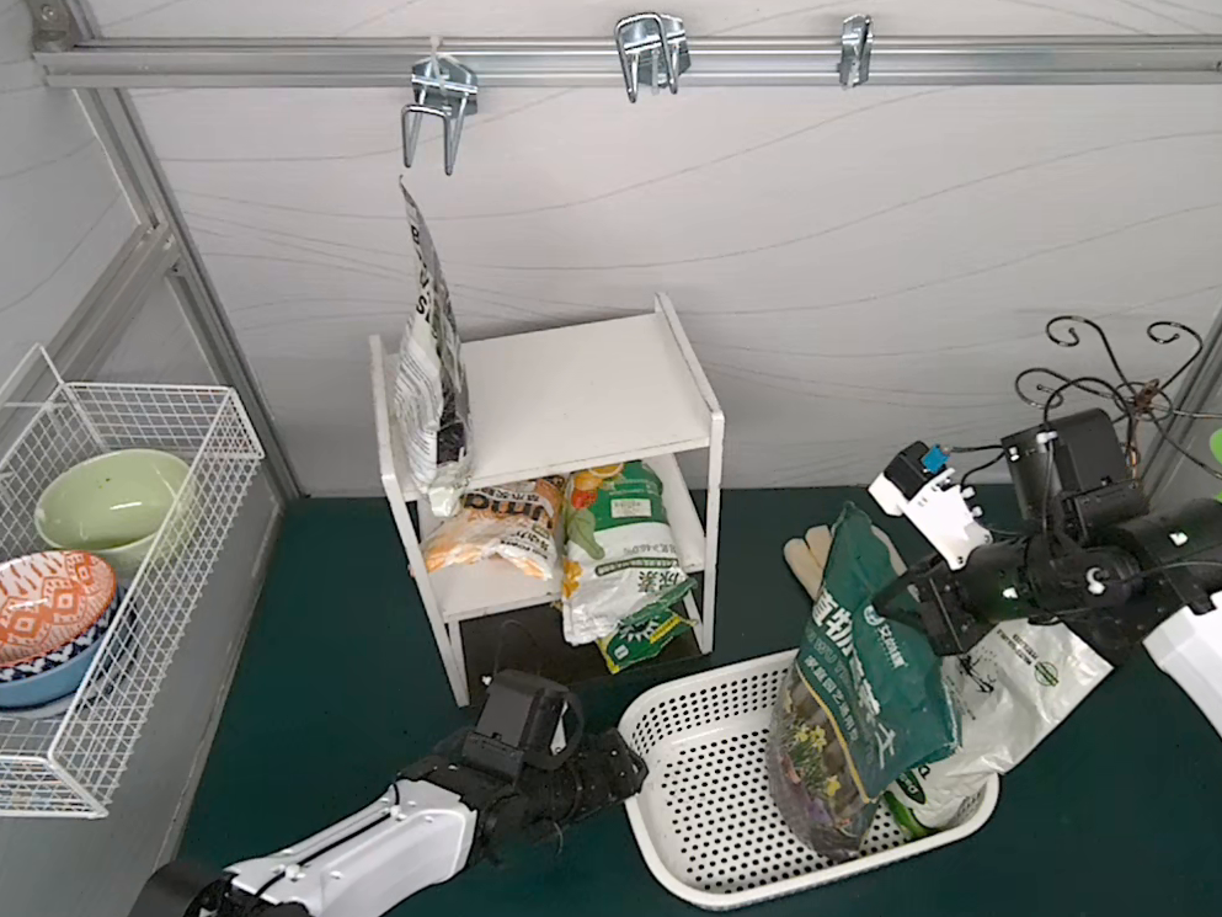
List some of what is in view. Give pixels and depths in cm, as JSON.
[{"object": "white perforated plastic basket", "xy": [694, 762], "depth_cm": 97.3}, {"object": "black white fertilizer bag", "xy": [433, 430], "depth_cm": 68.9}, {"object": "white green fertilizer bag", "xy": [1006, 688], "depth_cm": 82.2}, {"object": "white green lower shelf bag", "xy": [622, 556], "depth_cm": 89.3}, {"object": "dark green soil bag", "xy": [866, 702], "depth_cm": 72.8}, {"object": "orange snack bag", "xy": [522, 526], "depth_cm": 86.1}]
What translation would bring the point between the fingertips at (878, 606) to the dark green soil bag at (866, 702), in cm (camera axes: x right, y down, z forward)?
-1.2, 7.7, -1.3
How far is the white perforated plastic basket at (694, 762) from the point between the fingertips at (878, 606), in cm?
32.8
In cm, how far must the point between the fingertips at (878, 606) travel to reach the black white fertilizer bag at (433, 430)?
38.0
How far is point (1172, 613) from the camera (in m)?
0.492
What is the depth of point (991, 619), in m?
0.644
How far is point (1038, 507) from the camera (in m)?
0.586
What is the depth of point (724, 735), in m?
0.987
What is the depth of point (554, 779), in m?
0.778
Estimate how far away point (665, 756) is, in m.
0.972
